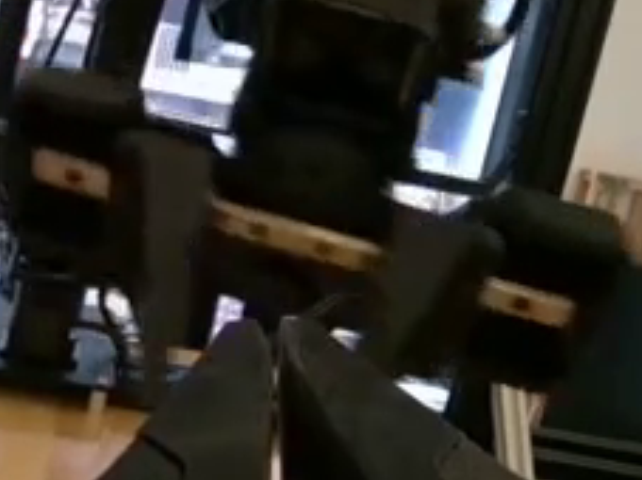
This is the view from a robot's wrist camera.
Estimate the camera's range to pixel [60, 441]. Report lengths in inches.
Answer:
Approximately 25.6 inches.
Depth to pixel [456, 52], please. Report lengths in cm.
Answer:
Approximately 29.6 centimeters.
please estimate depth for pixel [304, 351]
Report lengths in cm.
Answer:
Approximately 9.8 centimeters.
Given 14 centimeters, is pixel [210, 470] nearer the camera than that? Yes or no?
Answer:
Yes.
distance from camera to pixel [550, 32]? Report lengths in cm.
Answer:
Approximately 70.4 centimeters.
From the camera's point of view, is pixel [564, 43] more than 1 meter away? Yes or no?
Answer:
No.
